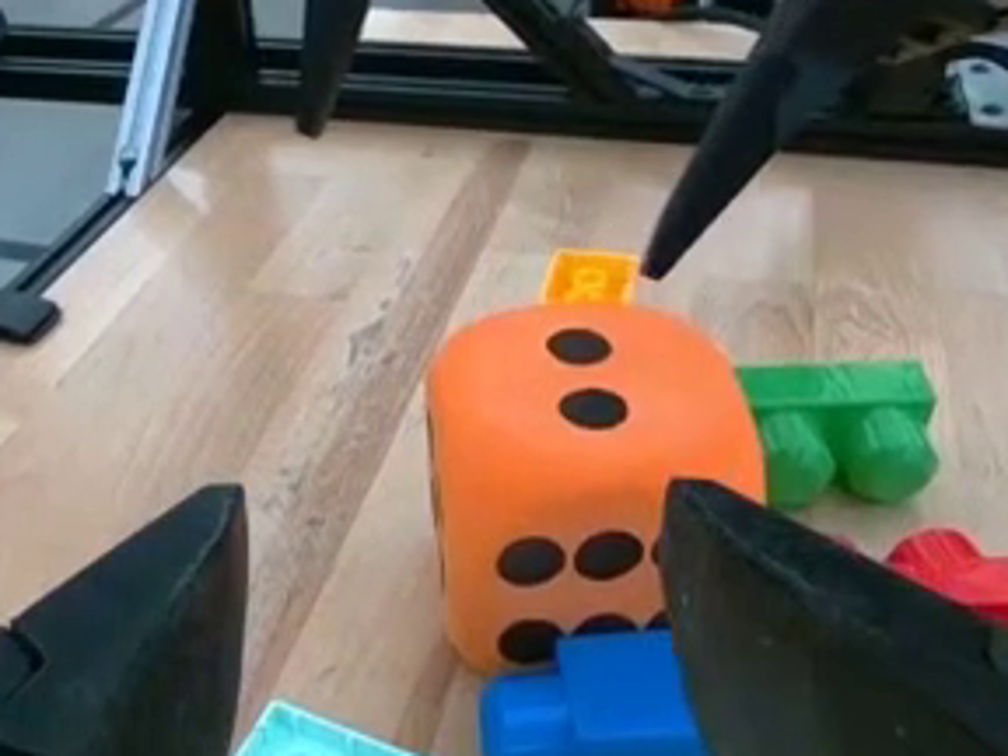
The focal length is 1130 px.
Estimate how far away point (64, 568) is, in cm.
36.5
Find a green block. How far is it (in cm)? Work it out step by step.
Pixel: (845, 411)
Edges: (835, 364), (842, 483)
Size in pixels = sqrt((842 - 835)^2 + (483 - 364)^2) = 119 px
True size: about 3.8 cm
Distance from the camera = focal length * true size / size in pixels = 1130 * 3.8 / 119 = 36.1 cm
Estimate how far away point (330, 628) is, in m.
0.335
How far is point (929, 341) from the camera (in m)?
0.431
